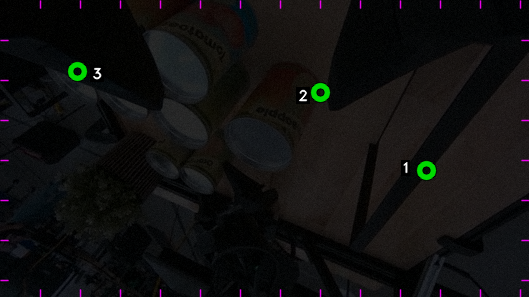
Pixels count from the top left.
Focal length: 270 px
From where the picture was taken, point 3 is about 70 mm away.
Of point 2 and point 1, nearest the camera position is point 1.
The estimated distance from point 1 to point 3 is 159 mm.
